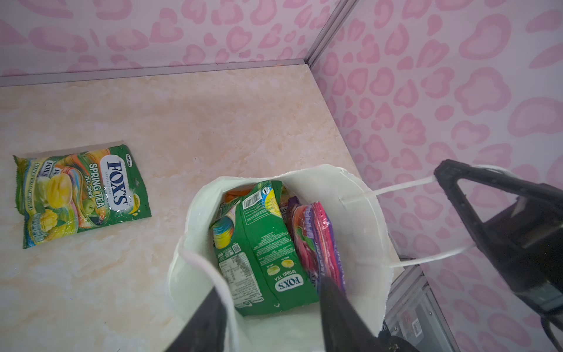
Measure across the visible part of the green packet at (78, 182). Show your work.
Real size ≈ 12.4 cm
Endpoints: (74, 153), (86, 230)
Size in the image = √((86 − 74)² + (230 − 153)²) = 78 px
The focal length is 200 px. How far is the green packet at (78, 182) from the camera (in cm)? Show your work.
Distance = focal length × real size / size in the image = 200 × 12.4 / 78 = 31.8 cm
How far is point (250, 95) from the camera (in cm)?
55.7
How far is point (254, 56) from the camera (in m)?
0.607
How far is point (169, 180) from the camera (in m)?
0.412
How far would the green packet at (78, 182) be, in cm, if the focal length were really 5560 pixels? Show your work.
Distance = focal length × real size / size in the image = 5560 × 12.4 / 78 = 883.9 cm
